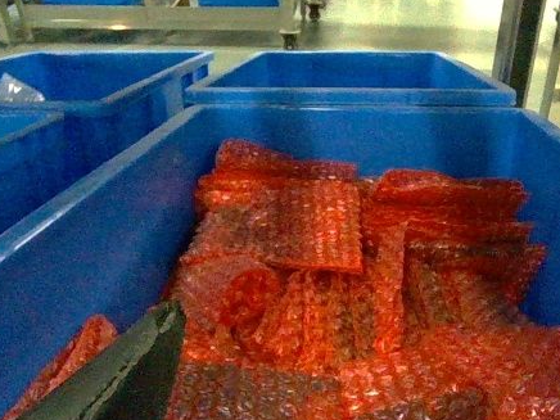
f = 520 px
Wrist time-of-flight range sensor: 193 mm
Ignoring left-right and up-down, how far ahead of the fingers along the approach axis is the red packs at (x=360, y=333)?
157 mm
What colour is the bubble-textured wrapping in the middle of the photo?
Red
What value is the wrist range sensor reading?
The wrist range sensor reads 193 mm.
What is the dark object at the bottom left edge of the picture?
It looks like a dark finger of the robot's own gripper.
What planar move lines the claw up with the red packs at (x=360, y=333), no forward motion?
left 0 mm / down 159 mm
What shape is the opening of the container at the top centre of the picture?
Its opening is roughly rectangular.
